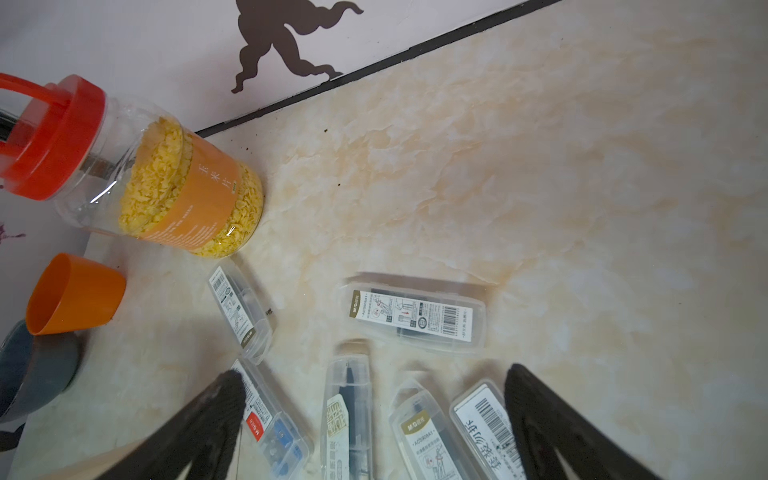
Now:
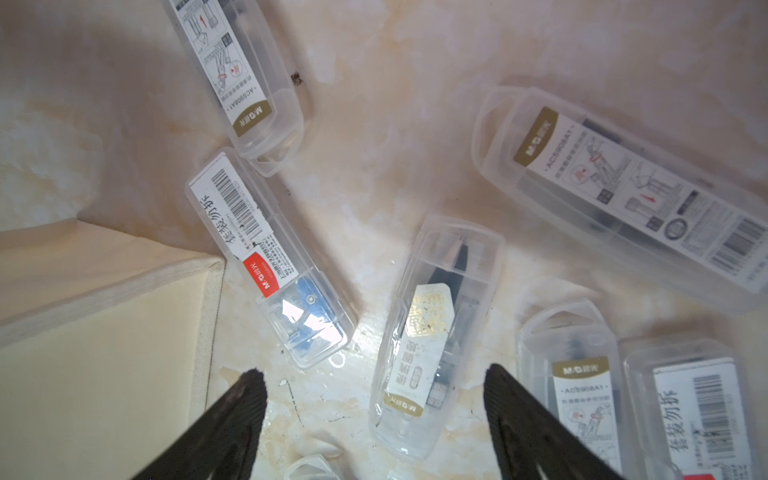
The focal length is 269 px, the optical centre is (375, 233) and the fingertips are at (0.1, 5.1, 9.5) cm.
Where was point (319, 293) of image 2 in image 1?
[285, 428]
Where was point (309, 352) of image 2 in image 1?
[287, 475]
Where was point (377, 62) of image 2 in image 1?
[299, 292]
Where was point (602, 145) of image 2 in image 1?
[379, 297]
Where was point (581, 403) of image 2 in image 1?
[426, 450]
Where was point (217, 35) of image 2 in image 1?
[235, 307]
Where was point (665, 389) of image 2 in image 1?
[466, 420]
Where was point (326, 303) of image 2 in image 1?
[289, 433]
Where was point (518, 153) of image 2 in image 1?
[350, 313]
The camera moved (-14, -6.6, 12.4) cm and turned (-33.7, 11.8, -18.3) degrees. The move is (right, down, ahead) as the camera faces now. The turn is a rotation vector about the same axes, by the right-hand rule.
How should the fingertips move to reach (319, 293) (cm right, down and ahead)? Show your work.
Same point in image 1: (285, 428)
Lens distortion: small
Corrected for the turn = (285, 428) rotated by (33.7, -11.8, 18.3) degrees = (211, 213)
Shift in x = 211 - 319 = -108 px
Pixels from centre = 211 - 375 = -164 px
Depth = (focal length * move right - pixels from centre * move ahead) / shift = (269 * (-14) - (-164) * 12.4) / (-108) = (-3766 - (-2033.6)) / (-108) = -1732.4 / (-108) = 16.0 cm
Right of the camera: about -3.4 cm
Down from the camera: about 3.4 cm
Offset = (right, down, depth) - fingertips = (-3.4, 3.4, 16.0) - (0.1, 5.1, 9.5) = (-3.5, -1.7, 6.5) cm
Between the fingers? no
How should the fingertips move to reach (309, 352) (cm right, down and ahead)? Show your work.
Same point in image 1: (287, 475)
Lens distortion: small, but non-square pixels can throw off triangulation
Depth by eye: about 16.9 cm
Right of the camera: about -4.1 cm
Down from the camera: about 7.0 cm
Offset = (right, down, depth) - fingertips = (-4.1, 7.0, 16.9) - (0.1, 5.1, 9.5) = (-4.2, 1.9, 7.4) cm
Between the fingers? no
